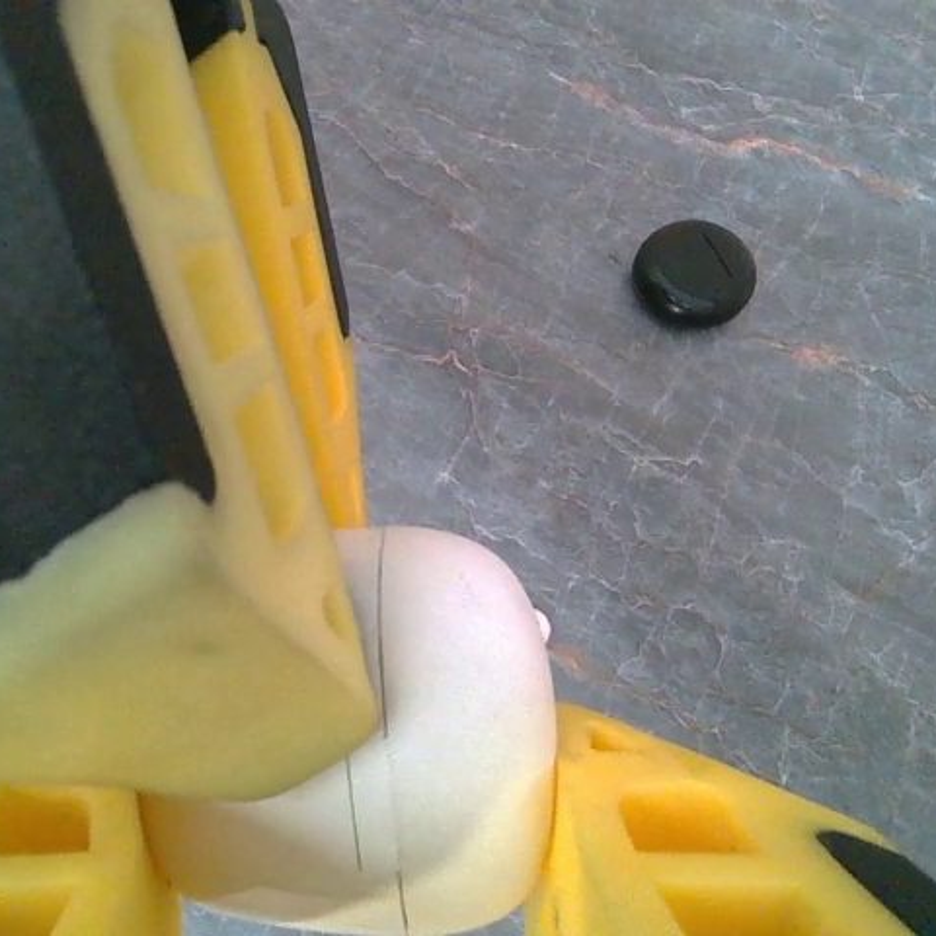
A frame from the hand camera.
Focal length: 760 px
Q1. How wide is the closed black round case near (693, 272), so I know how far to open the claw? In mm, please. Just the number.
A1. 49

Q2. What is the depth value of the closed black round case near (693, 272)? In mm, please. Just the number.
A2. 312

